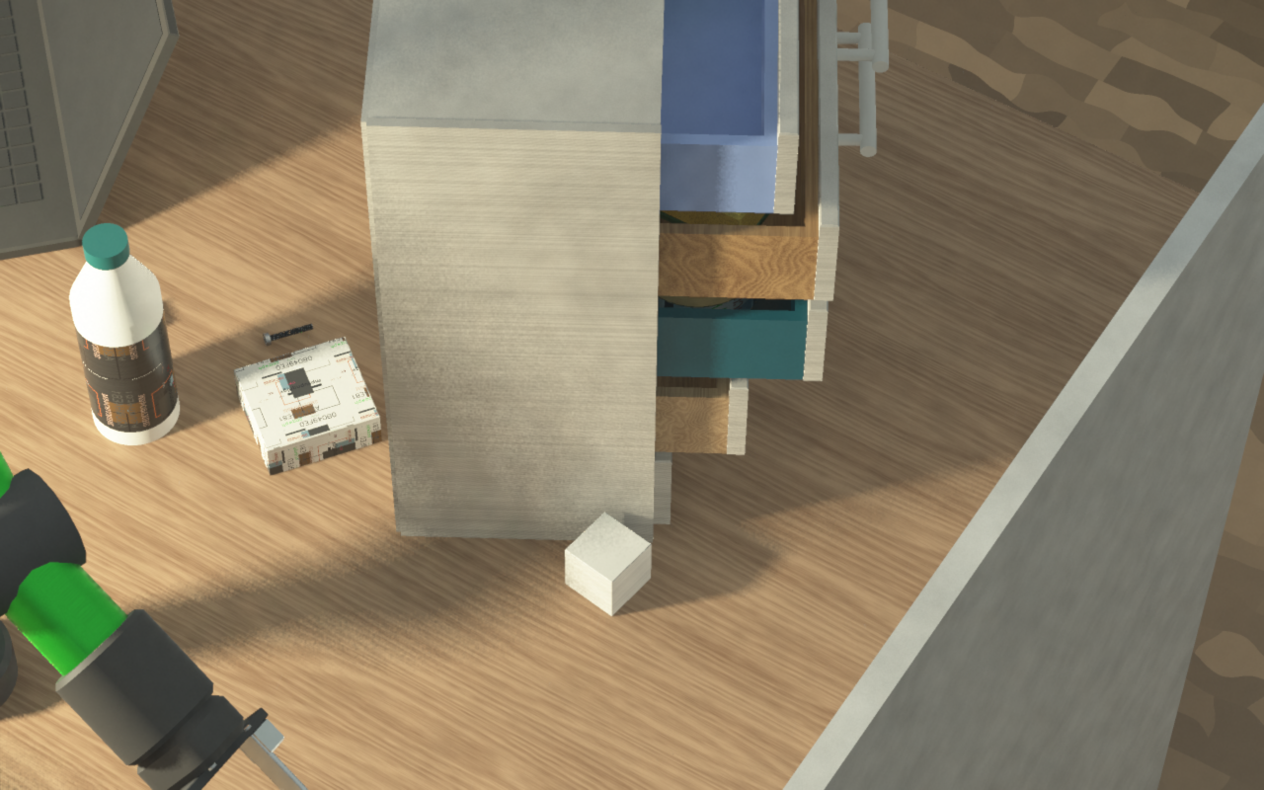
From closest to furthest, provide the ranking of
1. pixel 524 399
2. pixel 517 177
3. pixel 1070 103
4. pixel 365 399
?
pixel 517 177 < pixel 524 399 < pixel 365 399 < pixel 1070 103

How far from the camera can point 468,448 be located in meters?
2.214

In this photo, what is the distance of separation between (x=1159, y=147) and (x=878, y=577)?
143.5 cm

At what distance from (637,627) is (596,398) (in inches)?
7.01

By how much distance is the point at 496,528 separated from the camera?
7.502 ft

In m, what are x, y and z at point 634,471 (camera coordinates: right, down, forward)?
(0.002, 0.051, 2.229)

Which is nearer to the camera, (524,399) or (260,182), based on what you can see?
(524,399)

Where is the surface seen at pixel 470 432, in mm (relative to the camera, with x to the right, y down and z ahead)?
(-106, 24, 2199)

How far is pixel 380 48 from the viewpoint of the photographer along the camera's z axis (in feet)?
6.565

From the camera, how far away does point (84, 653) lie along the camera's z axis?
5.663 feet

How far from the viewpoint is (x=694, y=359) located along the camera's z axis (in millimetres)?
2151

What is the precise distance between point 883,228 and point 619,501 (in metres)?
0.344

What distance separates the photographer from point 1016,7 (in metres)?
3.725

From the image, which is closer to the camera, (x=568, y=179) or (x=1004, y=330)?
(x=568, y=179)

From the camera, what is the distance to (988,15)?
3717 millimetres

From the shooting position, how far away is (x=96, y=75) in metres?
2.433

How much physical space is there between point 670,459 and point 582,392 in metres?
0.105
